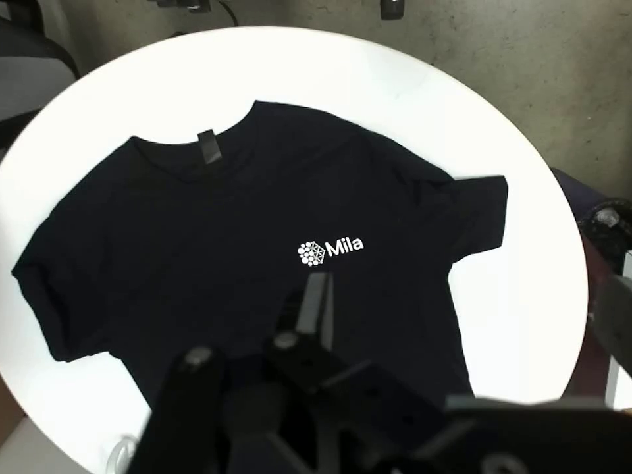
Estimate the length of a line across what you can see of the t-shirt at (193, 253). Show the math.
Physical size ~ 62.8 cm
Edge pixels: (22, 254), (473, 253)
Apparent size = sqrt((473 - 22)**2 + (254 - 253)**2) = 451 px
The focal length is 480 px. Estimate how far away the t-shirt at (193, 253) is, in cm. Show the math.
Depth = focal length * physical size / apparent size = 480 * 62.8 / 451 = 66.8 cm
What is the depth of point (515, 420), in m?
0.094
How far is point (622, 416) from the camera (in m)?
0.096
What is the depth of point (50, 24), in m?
1.222
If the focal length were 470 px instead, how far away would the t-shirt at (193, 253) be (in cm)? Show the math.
Depth = focal length * physical size / apparent size = 470 * 62.8 / 451 = 65.4 cm
